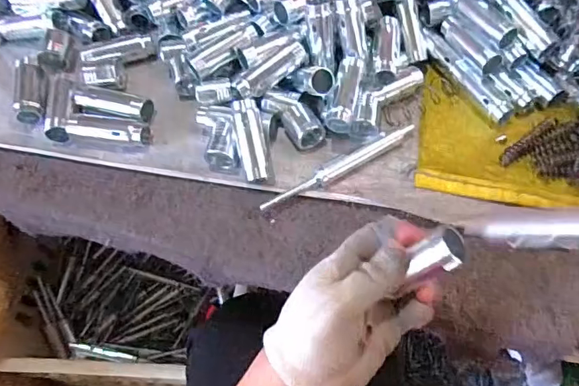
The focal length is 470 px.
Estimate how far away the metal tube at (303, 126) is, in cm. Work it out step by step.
Edges: (287, 105), (316, 148)
True span ≈ 4.8 cm
Span in pixels = sqrt((316 - 287)^2 + (148 - 105)^2) = 52 px
Depth = focal length * true span / span in pixels = 470 * 4.8 / 52 = 43.4 cm
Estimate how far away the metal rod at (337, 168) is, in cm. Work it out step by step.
Edges: (263, 213), (414, 126)
True span ≈ 15.4 cm
Span in pixels = sqrt((414 - 263)^2 + (213 - 126)^2) = 174 px
Depth = focal length * true span / span in pixels = 470 * 15.4 / 174 = 41.6 cm
